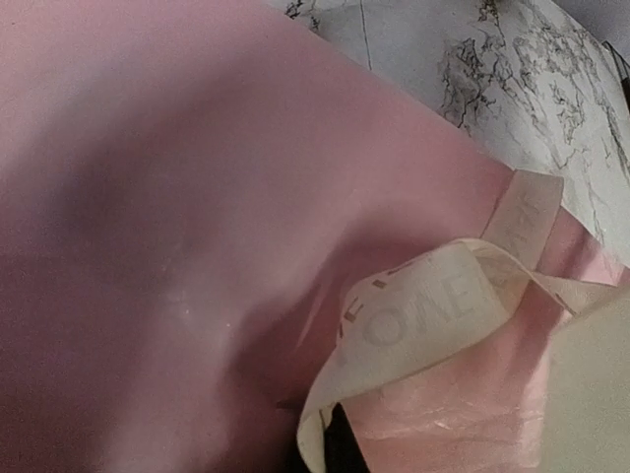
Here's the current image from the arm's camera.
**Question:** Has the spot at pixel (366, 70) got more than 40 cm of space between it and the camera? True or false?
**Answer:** False

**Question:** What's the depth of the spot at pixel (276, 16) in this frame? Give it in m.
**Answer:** Around 0.151 m

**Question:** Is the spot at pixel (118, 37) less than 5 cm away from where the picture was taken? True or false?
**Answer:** False

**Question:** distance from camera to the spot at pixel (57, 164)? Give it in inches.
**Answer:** Around 3.7 in

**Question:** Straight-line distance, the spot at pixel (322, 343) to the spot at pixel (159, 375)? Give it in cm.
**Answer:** Around 5.0 cm

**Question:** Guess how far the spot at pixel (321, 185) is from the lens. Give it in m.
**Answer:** Around 0.122 m

